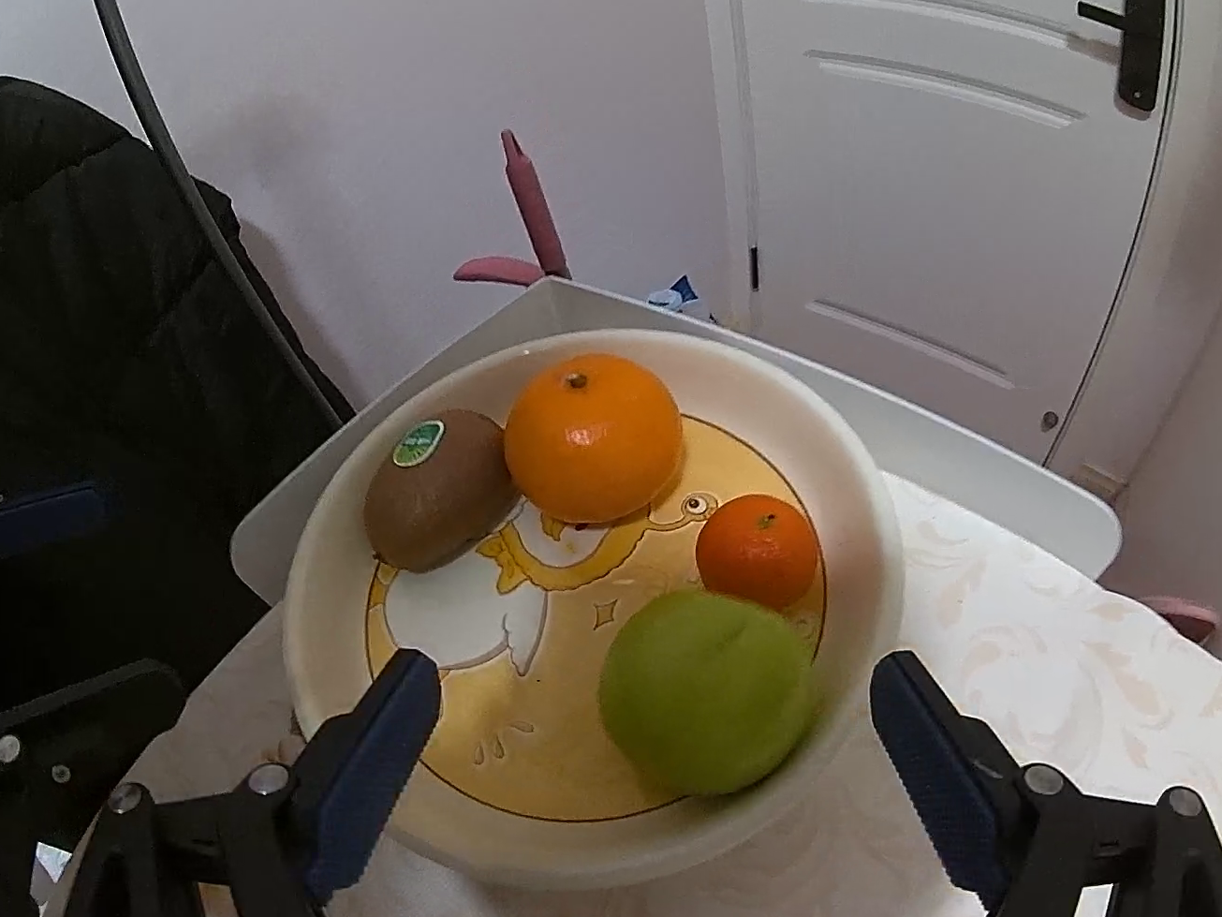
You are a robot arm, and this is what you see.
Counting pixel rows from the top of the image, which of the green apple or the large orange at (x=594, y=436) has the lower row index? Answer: the large orange
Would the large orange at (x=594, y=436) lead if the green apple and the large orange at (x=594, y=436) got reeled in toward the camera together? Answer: no
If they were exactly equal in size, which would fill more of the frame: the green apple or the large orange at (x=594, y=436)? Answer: the green apple
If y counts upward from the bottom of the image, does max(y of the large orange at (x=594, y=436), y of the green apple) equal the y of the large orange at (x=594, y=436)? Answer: yes
